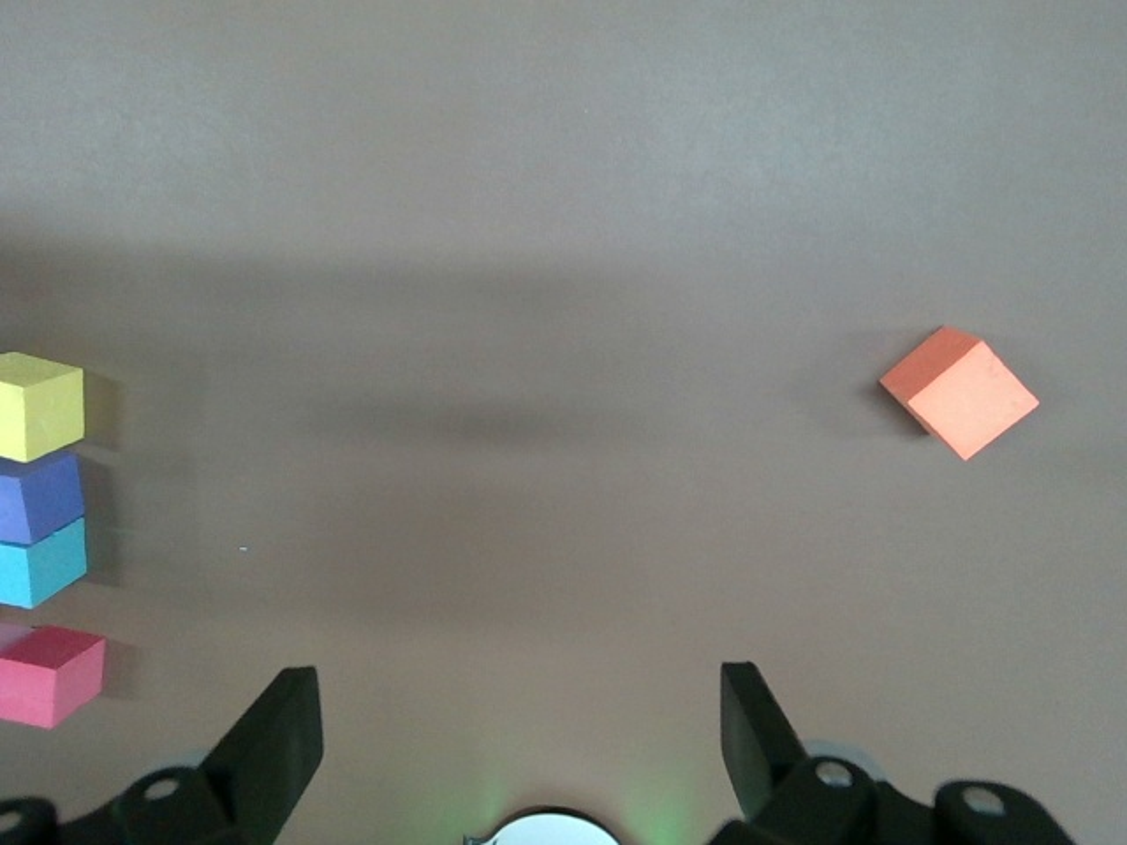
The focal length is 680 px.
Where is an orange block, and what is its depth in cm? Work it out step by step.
Position in the image: (960, 393)
Edges: (916, 347), (1003, 434)
Size in pixels = sqrt((1003 - 916)^2 + (434 - 347)^2) = 123 px
True size: about 8.2 cm
Depth = focal length * true size / size in pixels = 680 * 8.2 / 123 = 45.3 cm
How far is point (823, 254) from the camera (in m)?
0.48
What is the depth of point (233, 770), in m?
0.11
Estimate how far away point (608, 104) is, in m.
0.47
